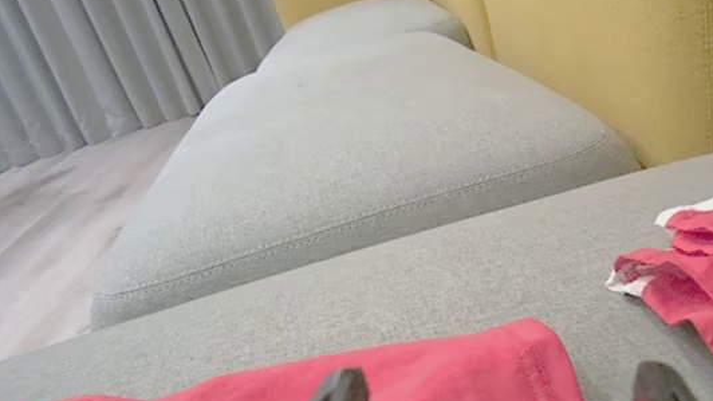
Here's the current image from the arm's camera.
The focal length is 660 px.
distance from camera to the surface at (x=248, y=66)? No need to be exact. Reply in plain English.
Answer: Roughly 378 centimetres.
Estimate depth: the surface at (x=562, y=228). No need to be exact. Reply in plain English.
Answer: 37 centimetres.
Can you tell how far the surface at (x=228, y=117) is from the camera? No need to be exact. Reply in plain English.
Answer: About 113 centimetres from the camera.
Order the surface at (x=338, y=69) and the surface at (x=692, y=50) by distance to the camera: which is closest? Reply in plain English.
Answer: Closer: the surface at (x=692, y=50)
Which is closer: the surface at (x=40, y=370), the surface at (x=113, y=183)? Reply in plain English.
Answer: The surface at (x=40, y=370), I think.
If I drew a straight line from the surface at (x=248, y=66) to the surface at (x=692, y=50), how long would it be? No need to be exact. Reply in plain English.
Answer: I get 337 centimetres.
